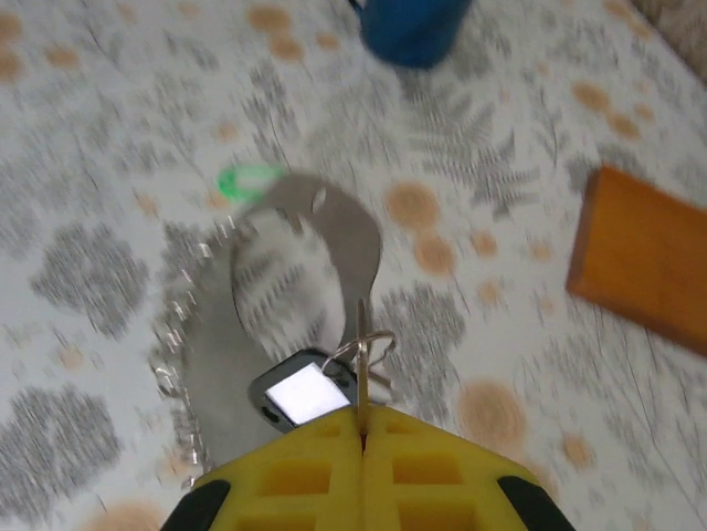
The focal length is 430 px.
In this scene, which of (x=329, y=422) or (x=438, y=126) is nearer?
(x=329, y=422)

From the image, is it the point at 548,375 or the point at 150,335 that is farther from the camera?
the point at 548,375

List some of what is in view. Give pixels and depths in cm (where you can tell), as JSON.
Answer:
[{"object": "dark-headed key", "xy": [289, 396]}, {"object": "green-headed key", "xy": [249, 180], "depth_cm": 28.9}]

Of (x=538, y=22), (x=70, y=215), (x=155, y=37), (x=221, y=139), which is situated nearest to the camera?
(x=70, y=215)

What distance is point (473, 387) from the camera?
252mm

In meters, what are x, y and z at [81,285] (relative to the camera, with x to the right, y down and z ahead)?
(-0.153, 0.012, 0.237)

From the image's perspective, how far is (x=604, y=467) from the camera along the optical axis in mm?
245

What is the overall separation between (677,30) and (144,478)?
0.650 meters

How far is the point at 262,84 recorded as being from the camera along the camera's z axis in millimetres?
333

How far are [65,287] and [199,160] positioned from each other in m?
0.113

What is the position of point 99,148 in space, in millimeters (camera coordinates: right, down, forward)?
(-168, -76, 280)

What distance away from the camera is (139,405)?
21.5cm

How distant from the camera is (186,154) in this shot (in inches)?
11.43

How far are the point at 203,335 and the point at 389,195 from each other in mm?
155

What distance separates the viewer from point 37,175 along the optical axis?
0.263 m

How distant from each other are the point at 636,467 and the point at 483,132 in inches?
10.14

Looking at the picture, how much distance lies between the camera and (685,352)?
0.954 ft

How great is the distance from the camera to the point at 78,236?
0.820 feet
